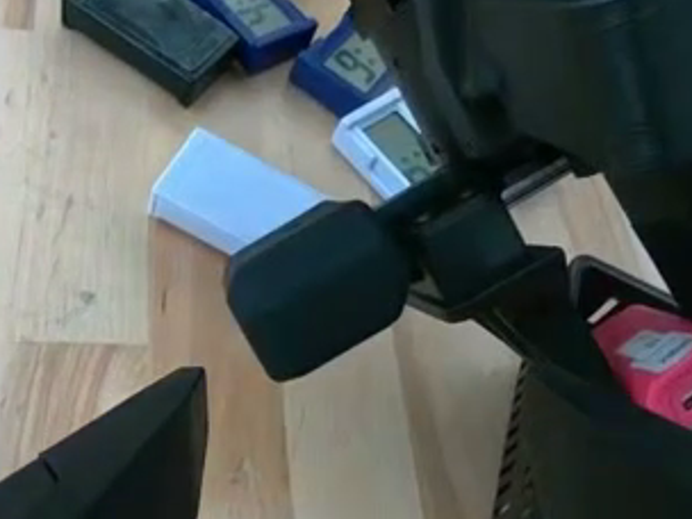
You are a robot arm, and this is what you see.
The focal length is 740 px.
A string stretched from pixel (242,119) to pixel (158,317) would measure 9.3 centimeters.
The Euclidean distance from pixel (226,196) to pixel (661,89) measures 16.5 centimeters.
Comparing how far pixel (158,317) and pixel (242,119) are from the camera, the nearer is pixel (158,317).
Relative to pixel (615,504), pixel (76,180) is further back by 17.1 centimeters.
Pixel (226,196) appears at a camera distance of 25.5 centimeters.
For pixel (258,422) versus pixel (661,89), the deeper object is pixel (258,422).
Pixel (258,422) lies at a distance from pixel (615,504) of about 16.6 centimeters.
